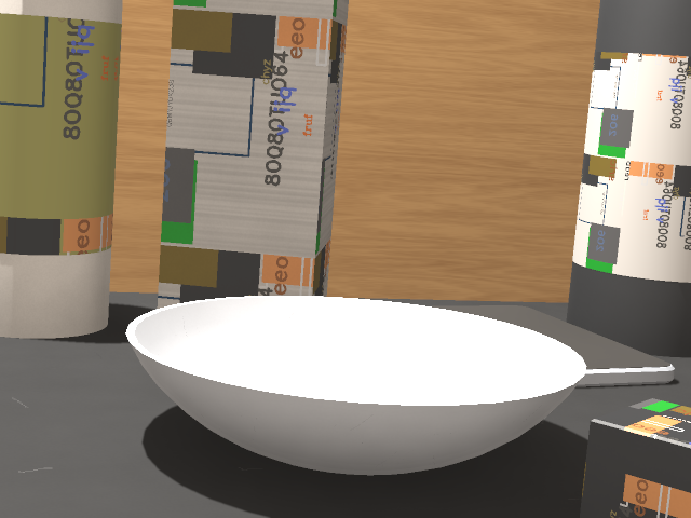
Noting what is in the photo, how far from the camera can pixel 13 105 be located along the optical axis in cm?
55.5

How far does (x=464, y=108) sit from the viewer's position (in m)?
0.94

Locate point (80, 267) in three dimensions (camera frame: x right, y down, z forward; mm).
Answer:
(-127, 4, 580)

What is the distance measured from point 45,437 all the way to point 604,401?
0.806 ft

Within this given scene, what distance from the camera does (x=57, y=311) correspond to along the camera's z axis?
576 millimetres

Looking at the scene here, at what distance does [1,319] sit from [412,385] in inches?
8.00

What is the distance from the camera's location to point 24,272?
567 mm

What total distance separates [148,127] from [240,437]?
1.681 ft

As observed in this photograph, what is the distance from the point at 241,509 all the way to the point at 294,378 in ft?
0.42

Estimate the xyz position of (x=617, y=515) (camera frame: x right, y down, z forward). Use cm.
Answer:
(8.2, 7.8, 37.0)

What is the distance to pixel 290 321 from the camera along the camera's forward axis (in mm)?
520

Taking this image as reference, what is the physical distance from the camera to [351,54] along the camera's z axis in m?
0.91

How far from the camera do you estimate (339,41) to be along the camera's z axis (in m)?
0.57

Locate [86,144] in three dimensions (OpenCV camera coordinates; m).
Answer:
(-0.122, -0.054, 0.571)

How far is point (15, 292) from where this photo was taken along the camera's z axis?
0.57 meters

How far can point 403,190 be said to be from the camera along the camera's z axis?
0.94 metres

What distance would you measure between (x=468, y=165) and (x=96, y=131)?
0.43m
